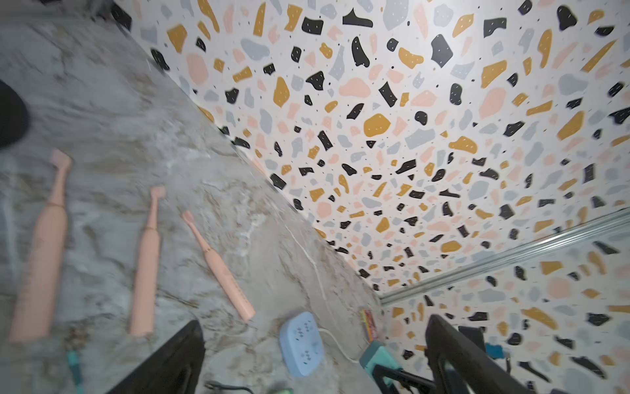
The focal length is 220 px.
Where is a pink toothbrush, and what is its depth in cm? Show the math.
Pixel: (217, 266)
Endpoints: (183, 213), (251, 318)
Size in the image = sqrt((251 - 183)^2 + (318 - 213)^2) = 125 px
True size ≈ 21.0 cm
Depth = focal length * true size / size in the image = 220 * 21.0 / 125 = 37.0 cm
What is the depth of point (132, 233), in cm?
32.3
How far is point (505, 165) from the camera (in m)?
0.604
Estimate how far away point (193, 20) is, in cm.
48.1
